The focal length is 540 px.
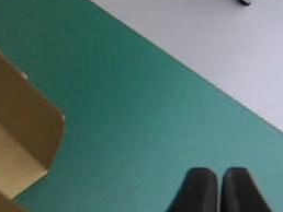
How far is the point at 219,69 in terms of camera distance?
1.759m

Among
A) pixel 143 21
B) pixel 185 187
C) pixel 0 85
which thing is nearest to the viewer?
pixel 185 187

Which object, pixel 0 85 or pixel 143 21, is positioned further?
pixel 143 21

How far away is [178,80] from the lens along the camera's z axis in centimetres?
76.6

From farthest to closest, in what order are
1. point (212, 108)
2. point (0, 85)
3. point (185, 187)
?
1. point (212, 108)
2. point (0, 85)
3. point (185, 187)

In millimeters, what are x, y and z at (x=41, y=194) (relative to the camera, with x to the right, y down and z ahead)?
(-107, 95, 620)

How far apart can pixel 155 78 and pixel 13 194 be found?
248 mm

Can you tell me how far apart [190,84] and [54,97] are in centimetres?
18.9

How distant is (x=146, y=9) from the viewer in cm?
184.9

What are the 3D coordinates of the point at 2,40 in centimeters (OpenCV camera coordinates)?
(-17.9, -8.6, 73.5)

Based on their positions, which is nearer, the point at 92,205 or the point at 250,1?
the point at 92,205

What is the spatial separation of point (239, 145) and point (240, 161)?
2.4 cm

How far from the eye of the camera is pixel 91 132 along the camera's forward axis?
680 mm

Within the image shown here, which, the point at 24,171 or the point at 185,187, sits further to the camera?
the point at 24,171

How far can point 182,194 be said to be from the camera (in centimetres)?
10.5

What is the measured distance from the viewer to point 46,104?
0.576 meters

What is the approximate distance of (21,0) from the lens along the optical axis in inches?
31.01

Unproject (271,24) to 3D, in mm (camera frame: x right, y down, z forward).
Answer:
(482, -304, 1966)

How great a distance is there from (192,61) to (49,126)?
1199 mm

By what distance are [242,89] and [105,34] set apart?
3.343 ft

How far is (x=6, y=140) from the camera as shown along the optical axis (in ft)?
2.127

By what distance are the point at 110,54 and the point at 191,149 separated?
180 mm

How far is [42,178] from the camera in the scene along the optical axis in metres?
0.632
